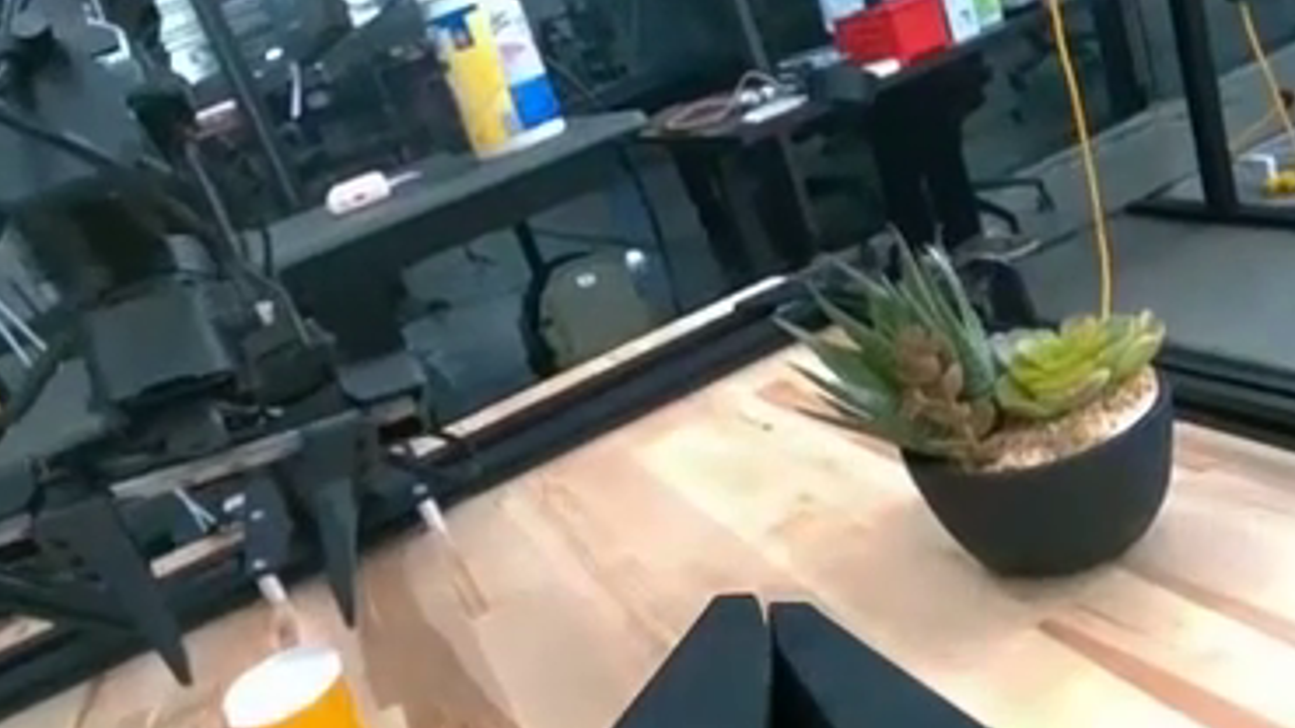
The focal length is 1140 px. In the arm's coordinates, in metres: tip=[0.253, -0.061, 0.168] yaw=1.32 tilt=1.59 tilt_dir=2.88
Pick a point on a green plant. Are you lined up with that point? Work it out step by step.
Green plant: at (1065, 362)
Where the gripper would land, going straight down: below the image
Error right in the image ≈ 0.107 m
Error up in the image ≈ 0.305 m
Image right, in the arm's axes = (cos(yaw), sin(yaw)) = (cos(1.32), sin(1.32)) = (0.248, 0.969)
Image up, in the arm's axes = (-sin(yaw), cos(yaw)) = (-0.969, 0.248)
Move = error right * image right + error up * image up = 0.107 * (0.248, 0.969) + 0.305 * (-0.969, 0.248) = (-0.269, 0.179) m
Goal = tip + move = (0.253, -0.061) + (-0.269, 0.179) = (-0.016, 0.118) m
Distance to move = sqrt((-0.269)^2 + 0.179^2) = 0.323 m
Lined up (within 0.02 m)? 0.323 >= 0.02, so no
